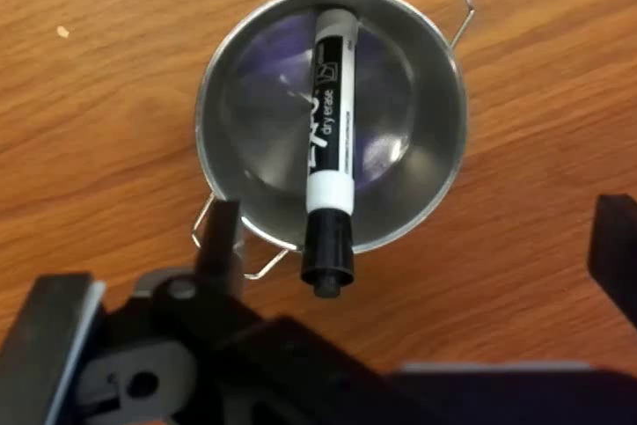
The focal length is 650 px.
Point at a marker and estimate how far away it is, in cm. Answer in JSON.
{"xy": [329, 257], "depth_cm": 23.0}
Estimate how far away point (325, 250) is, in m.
0.232
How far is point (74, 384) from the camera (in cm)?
9.1
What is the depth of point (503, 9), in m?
0.292
